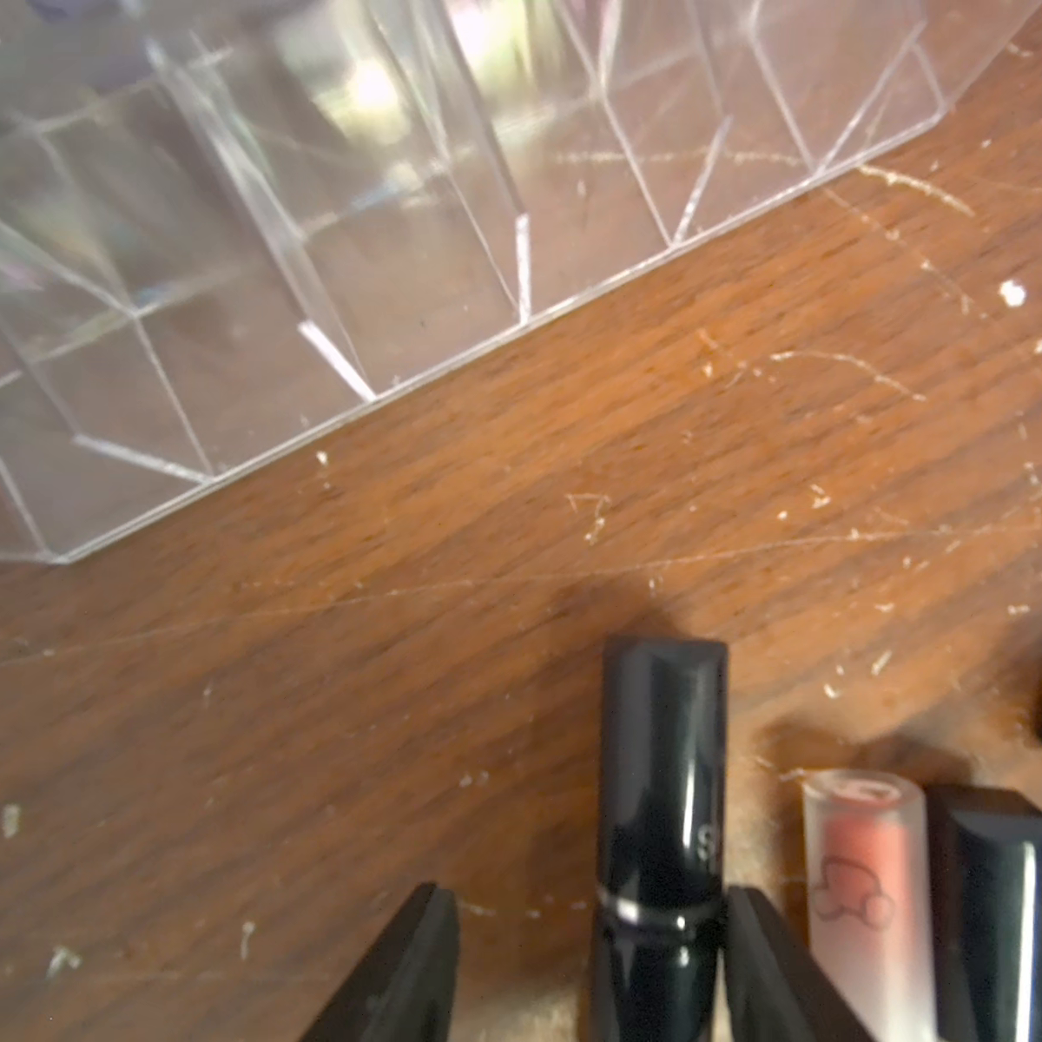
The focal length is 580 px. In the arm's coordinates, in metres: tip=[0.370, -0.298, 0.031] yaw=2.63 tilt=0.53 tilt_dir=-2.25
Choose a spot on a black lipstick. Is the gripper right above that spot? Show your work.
Black lipstick: at (665, 792)
Where the gripper would land: (582, 899)
Error right in the picture ≈ 0.013 m
Error up in the picture ≈ 0.019 m
Picture right, in the arm's axes = (cos(yaw), sin(yaw)) = (cos(2.63), sin(2.63)) = (-0.872, 0.490)
Picture up, in the arm's axes = (-sin(yaw), cos(yaw)) = (-0.490, -0.872)
Move = error right * picture right + error up * picture up = 0.013 * (-0.872, 0.490) + 0.019 * (-0.490, -0.872) = (-0.021, -0.010) m
Target = tip + move = (0.370, -0.298) + (-0.021, -0.010) = (0.349, -0.308) m
Length of the move = sqrt((-0.021)^2 + (-0.010)^2) = 0.023 m
Lined up (within 0.02 m)? 0.023 >= 0.02, so no
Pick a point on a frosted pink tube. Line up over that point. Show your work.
Frosted pink tube: at (865, 892)
Where the gripper would land: (582, 899)
Error right in the picture ≈ 0.044 m
Error up in the picture ≈ 0.003 m
Picture right, in the arm's axes = (cos(yaw), sin(yaw)) = (cos(2.63), sin(2.63)) = (-0.872, 0.490)
Picture up, in the arm's axes = (-sin(yaw), cos(yaw)) = (-0.490, -0.872)
Move = error right * picture right + error up * picture up = 0.044 * (-0.872, 0.490) + 0.003 * (-0.490, -0.872) = (-0.040, 0.019) m
Target = tip + move = (0.370, -0.298) + (-0.040, 0.019) = (0.330, -0.279) m
Length of the move = sqrt((-0.040)^2 + 0.019^2) = 0.044 m
Lined up before moving (within 0.02 m)? 0.044 >= 0.02, so no
